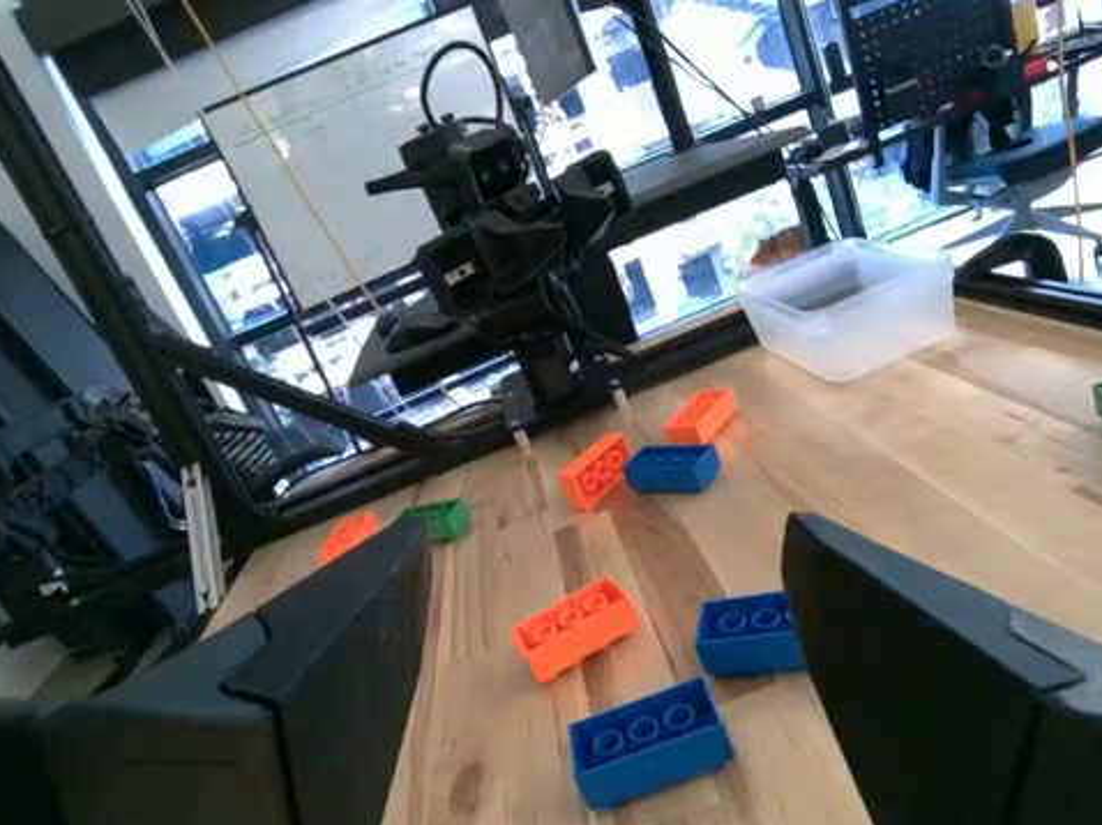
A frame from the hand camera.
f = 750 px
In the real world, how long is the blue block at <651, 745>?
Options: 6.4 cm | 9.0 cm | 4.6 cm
6.4 cm

